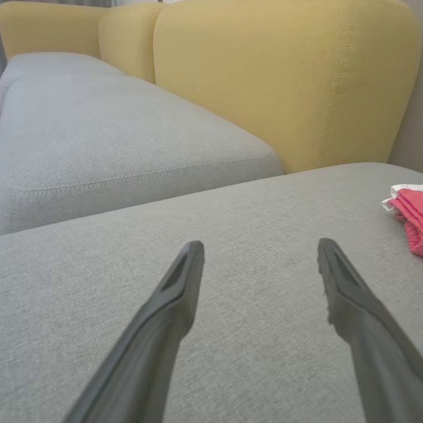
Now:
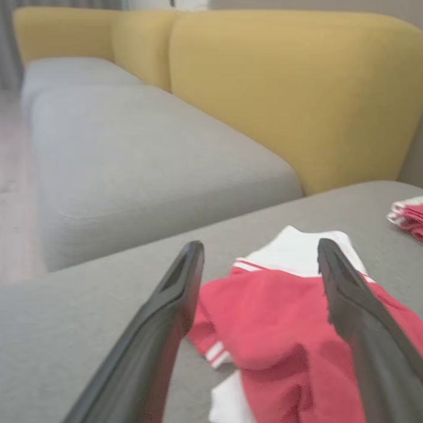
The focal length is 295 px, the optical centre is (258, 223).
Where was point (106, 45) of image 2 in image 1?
[92, 42]
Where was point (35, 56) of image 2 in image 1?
[18, 51]
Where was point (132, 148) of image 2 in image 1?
[98, 124]
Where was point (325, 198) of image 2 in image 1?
[305, 173]
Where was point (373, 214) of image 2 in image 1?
[356, 186]
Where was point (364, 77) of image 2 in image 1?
[348, 48]
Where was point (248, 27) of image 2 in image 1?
[230, 8]
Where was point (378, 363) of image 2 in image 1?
on the gripper
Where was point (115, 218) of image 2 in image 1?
[69, 191]
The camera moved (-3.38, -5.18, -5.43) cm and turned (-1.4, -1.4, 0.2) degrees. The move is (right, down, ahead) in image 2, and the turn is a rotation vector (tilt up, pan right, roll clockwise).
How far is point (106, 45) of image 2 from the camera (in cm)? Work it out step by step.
Same point in image 1: (92, 42)
Lens distortion: too large to triangulate
Depth: about 222.9 cm
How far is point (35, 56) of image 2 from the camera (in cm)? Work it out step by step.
Same point in image 1: (18, 51)
Lens distortion: too large to triangulate
Depth: about 208.7 cm
